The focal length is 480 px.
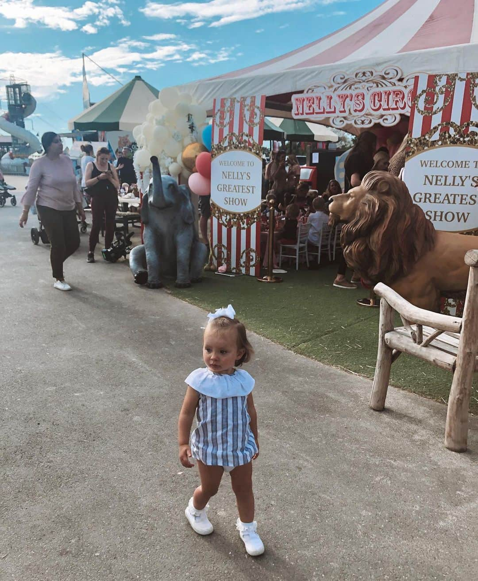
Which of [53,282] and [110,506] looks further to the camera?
[53,282]

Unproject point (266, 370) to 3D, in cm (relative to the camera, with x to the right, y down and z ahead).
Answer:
(22, 64, 383)

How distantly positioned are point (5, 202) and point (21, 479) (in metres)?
16.6

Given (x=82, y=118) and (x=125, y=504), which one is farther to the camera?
(x=82, y=118)

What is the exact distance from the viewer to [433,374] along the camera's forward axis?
376cm

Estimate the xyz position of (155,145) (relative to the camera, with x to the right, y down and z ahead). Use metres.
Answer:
(-1.30, -2.26, 7.43)

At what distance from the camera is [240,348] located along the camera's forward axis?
186cm

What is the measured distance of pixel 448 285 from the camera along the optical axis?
3303mm

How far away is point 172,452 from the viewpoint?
269 centimetres

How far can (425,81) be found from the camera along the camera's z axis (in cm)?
482

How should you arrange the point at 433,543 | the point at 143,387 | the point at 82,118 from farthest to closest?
1. the point at 82,118
2. the point at 143,387
3. the point at 433,543

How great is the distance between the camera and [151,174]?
7.48 metres

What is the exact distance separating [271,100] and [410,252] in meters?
7.12

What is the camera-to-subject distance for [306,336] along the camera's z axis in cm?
453

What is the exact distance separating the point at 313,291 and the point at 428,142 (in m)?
2.20

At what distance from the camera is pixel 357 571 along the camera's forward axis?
1.90 metres

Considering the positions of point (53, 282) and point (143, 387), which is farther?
point (53, 282)

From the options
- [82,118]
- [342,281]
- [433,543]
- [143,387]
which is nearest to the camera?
[433,543]

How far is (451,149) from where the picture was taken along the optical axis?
4.72 meters

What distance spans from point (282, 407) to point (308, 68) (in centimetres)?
429

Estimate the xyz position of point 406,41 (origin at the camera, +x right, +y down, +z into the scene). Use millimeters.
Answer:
(1909, -2842, 5449)

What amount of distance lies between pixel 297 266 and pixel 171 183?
238cm

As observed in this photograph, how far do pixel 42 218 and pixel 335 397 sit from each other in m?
4.16
